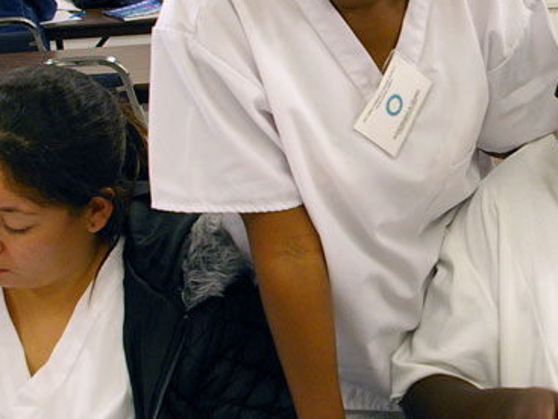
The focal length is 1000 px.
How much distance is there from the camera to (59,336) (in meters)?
1.29

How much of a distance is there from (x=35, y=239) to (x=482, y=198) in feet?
1.77

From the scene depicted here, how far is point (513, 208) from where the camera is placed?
1207mm

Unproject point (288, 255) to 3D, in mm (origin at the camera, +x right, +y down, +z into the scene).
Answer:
(13, 53, 1184)

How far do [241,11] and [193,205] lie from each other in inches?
9.2

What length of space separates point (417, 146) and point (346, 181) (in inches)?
3.9

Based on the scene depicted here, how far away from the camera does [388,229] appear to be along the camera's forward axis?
1.23 metres

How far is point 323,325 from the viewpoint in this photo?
116 cm

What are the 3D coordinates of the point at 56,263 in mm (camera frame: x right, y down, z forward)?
(-260, 62, 1273)

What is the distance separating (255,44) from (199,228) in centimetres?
26

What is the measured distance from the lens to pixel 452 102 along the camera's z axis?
1222mm

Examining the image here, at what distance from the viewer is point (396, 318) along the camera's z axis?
4.20ft

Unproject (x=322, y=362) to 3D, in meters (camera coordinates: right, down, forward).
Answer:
(0.05, 0.17, 1.14)

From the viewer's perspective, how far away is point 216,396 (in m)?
1.26

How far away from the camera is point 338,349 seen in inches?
52.1

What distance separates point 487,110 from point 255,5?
1.09ft

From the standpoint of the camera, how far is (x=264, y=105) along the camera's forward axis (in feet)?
3.89

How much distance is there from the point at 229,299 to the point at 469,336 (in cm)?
30
